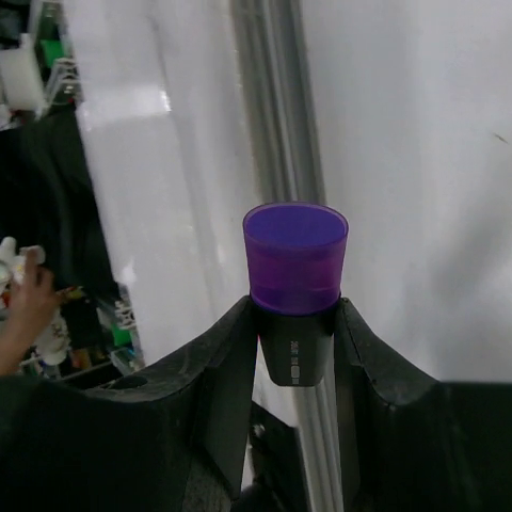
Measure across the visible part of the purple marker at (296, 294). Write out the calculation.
True span ≈ 2.5 cm
Edge pixels: (251, 294), (339, 294)
Span in pixels = 339 - 251 = 88 px
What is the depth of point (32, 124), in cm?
86.0
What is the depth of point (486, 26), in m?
0.152
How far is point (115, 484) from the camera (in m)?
0.045
